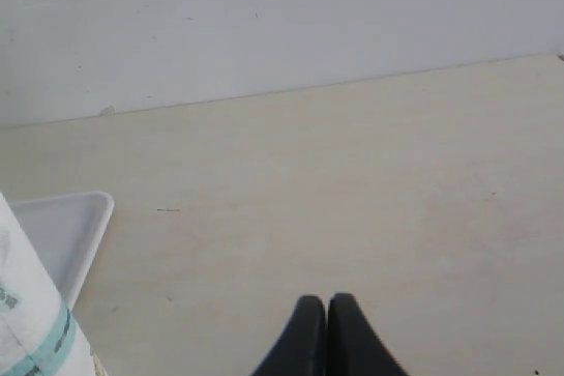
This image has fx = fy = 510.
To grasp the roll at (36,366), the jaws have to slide left.
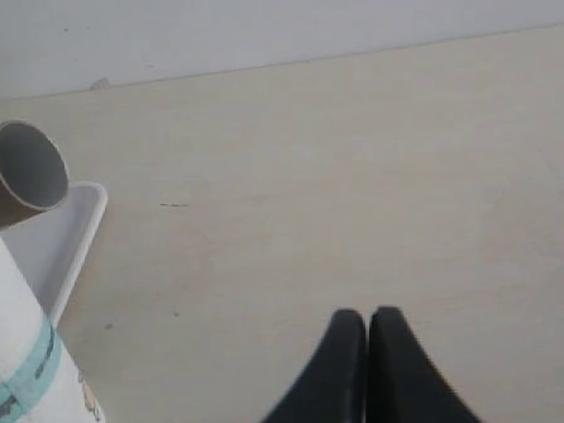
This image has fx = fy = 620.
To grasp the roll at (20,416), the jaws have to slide left.
